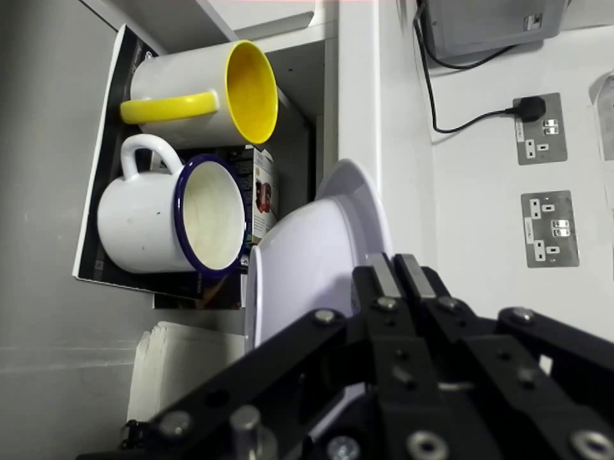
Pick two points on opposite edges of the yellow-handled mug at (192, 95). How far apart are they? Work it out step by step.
Real size ≈ 12.2 cm
Endpoints: (131, 99), (276, 90)
Size in the image = √((276 − 131)² + (99 − 90)²) = 145 px
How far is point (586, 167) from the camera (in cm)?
82.6
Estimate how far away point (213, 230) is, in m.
0.373
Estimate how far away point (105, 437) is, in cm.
32.3
